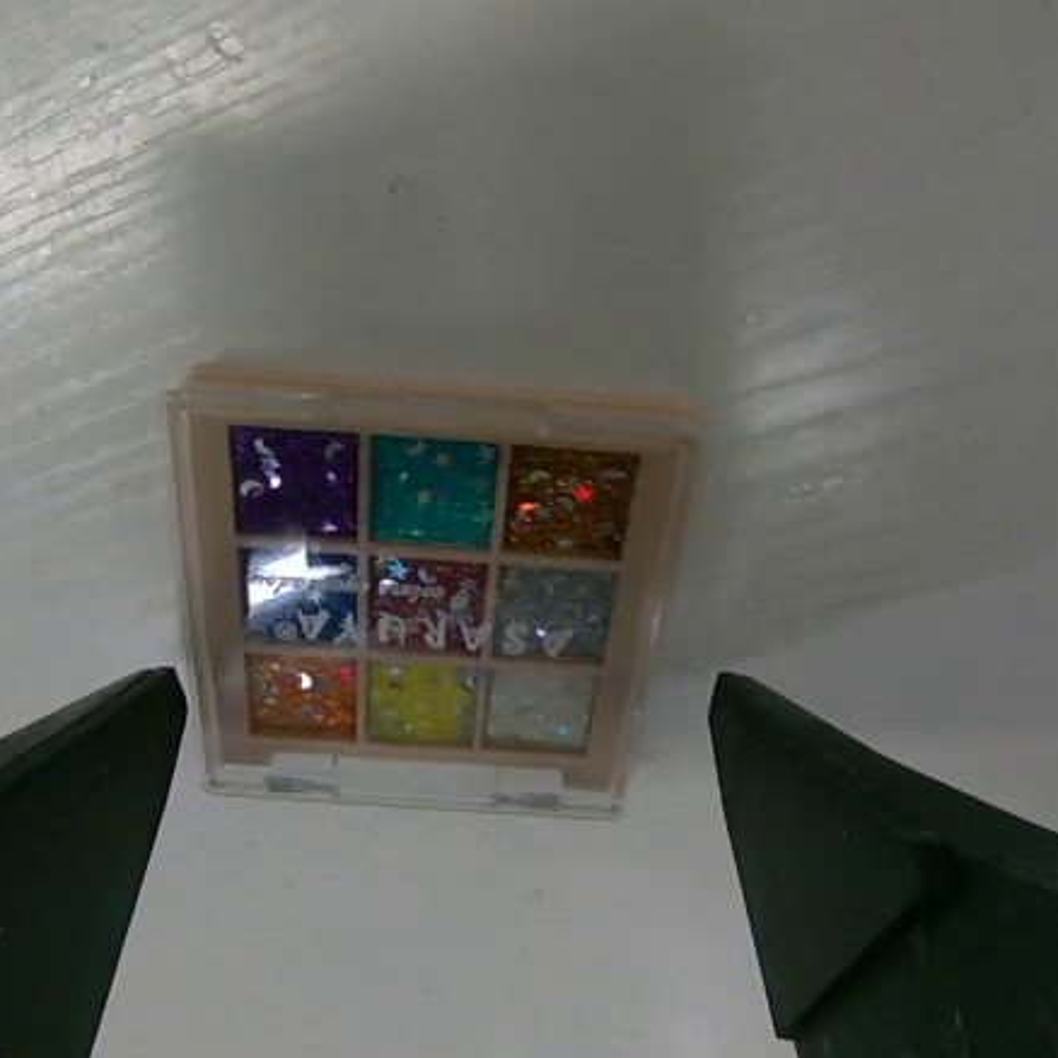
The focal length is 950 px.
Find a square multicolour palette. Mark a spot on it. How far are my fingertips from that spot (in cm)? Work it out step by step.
Where the fingertips would meet: at (440, 695), depth ≈ 14.9 cm
Square multicolour palette: at (426, 566), depth ≈ 14.1 cm
Forward = object depth − fingertip depth = 14.1 − 14.9 = -0.8 cm
Right of the fingertips ≈ -0.2 cm
Down from the fingertips ≈ -2.0 cm
Distance = √(forward² + right² + down²) = √((-0.8)² + (-0.2)² + (-2.0)²) = 2.2 cm
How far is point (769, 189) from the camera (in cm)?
11.6
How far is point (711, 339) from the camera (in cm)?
12.6
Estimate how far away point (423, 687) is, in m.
0.15
